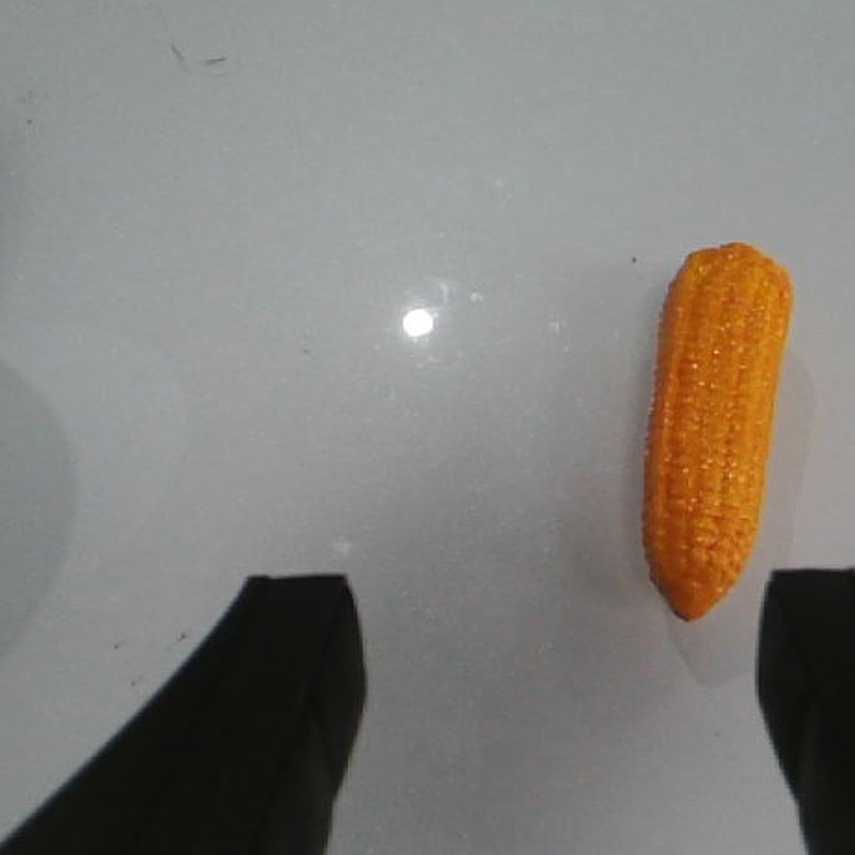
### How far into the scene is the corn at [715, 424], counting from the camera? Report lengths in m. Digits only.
0.303

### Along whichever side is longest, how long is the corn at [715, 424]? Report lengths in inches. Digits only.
5.3

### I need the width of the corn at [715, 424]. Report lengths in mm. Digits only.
42

